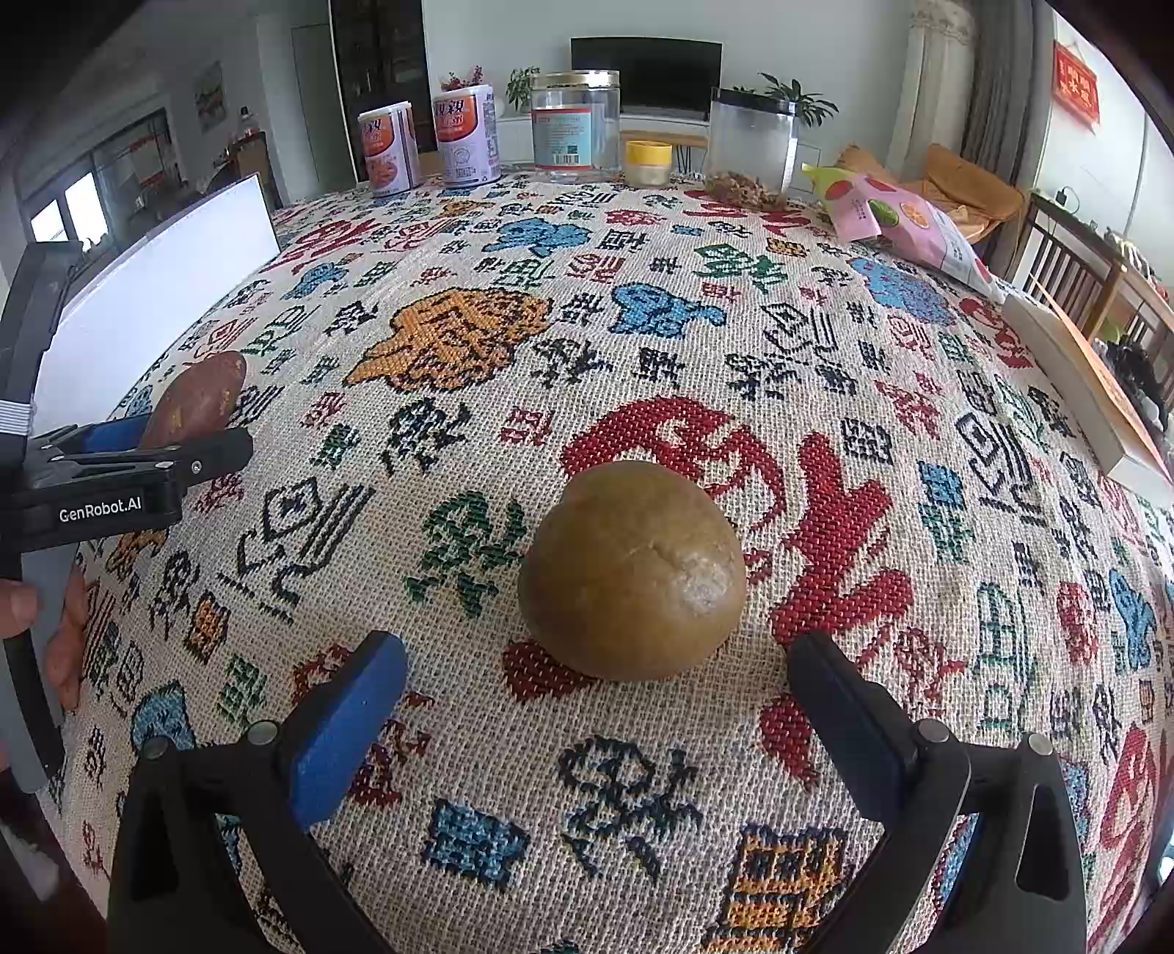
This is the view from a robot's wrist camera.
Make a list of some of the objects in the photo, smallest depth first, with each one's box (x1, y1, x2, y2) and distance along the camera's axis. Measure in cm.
1. brown round fruit: [519, 461, 747, 681], 8.0 cm
2. pink snack bag: [803, 164, 1006, 304], 26.1 cm
3. glass jar: [704, 89, 797, 211], 29.9 cm
4. yellow small jar: [624, 140, 673, 187], 33.6 cm

